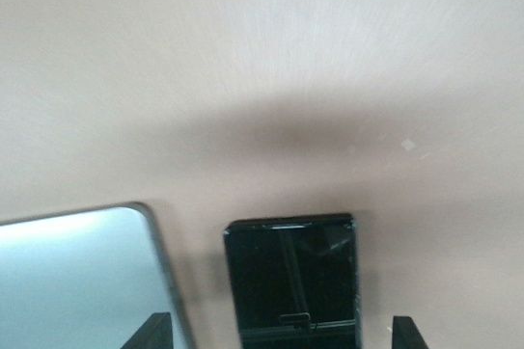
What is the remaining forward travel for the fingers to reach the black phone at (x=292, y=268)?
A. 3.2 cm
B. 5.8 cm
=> A.
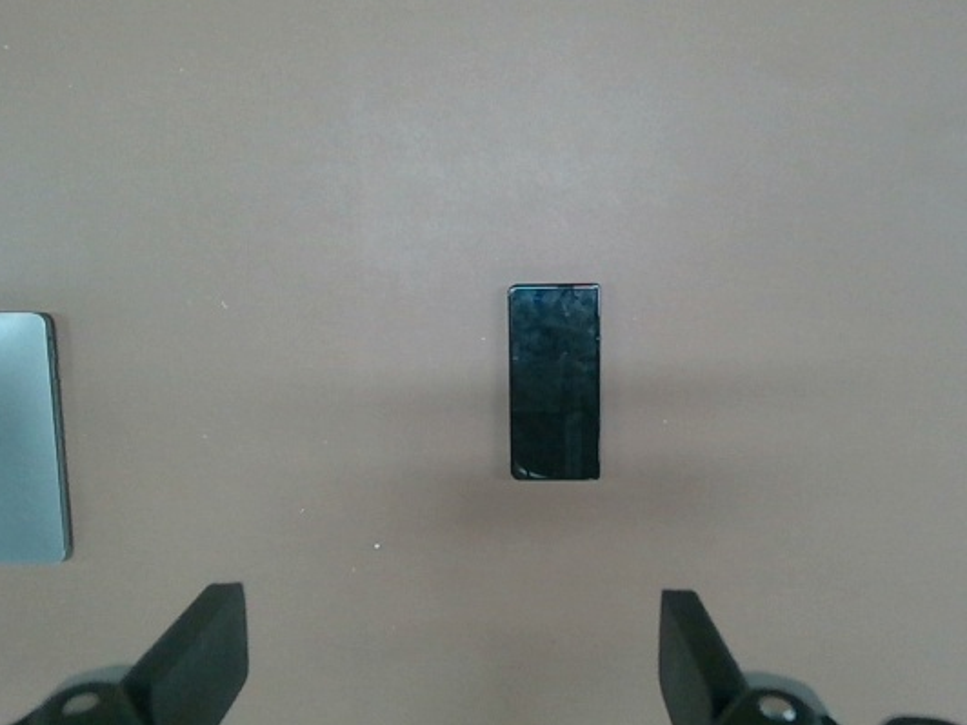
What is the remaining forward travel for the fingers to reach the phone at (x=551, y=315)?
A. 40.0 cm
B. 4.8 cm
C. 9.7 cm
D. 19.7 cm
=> A.
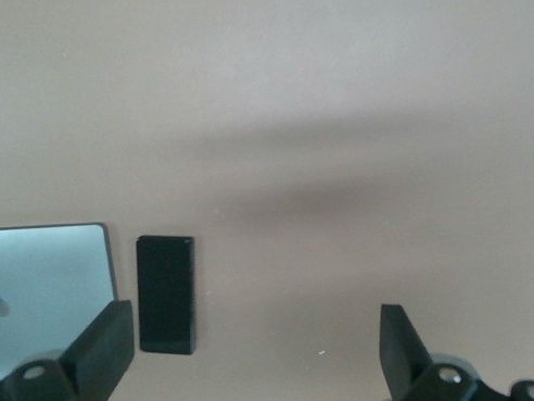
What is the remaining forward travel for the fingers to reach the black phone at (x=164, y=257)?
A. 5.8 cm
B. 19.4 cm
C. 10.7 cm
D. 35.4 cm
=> D.
